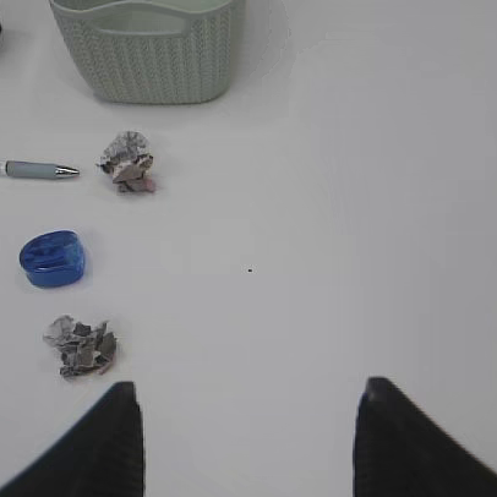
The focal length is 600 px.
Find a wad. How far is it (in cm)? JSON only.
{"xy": [81, 347], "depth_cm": 36.0}
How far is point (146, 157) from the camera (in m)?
0.447
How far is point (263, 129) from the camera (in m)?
0.512
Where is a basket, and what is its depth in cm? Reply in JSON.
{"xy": [149, 47], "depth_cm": 46.7}
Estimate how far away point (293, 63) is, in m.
0.569
